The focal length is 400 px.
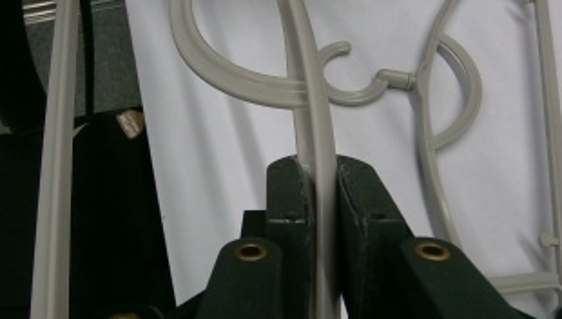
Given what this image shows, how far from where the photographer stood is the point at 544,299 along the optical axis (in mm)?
238

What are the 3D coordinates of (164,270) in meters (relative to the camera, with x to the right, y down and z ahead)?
(-0.080, 0.076, 0.269)

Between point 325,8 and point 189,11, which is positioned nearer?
point 189,11

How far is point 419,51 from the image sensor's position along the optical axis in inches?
13.32

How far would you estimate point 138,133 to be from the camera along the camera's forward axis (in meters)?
0.388

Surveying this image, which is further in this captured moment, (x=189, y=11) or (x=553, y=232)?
(x=553, y=232)

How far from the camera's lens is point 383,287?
7.4 centimetres

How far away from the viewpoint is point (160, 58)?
32.9 centimetres

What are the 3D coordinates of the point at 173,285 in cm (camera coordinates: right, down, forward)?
(-7.1, 8.3, 25.8)

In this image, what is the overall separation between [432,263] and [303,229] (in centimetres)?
2.3

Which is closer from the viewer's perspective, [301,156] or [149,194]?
[301,156]

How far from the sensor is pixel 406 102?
0.311 meters

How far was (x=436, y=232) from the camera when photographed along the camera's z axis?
25.9 cm

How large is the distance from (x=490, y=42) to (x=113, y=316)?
375mm

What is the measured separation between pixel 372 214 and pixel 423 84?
0.266 m

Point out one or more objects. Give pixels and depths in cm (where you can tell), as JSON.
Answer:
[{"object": "held bar", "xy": [323, 212], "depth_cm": 9.4}, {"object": "grey bar", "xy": [303, 64]}]

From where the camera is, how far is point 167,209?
0.864ft

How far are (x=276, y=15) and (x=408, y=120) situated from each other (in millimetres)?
153
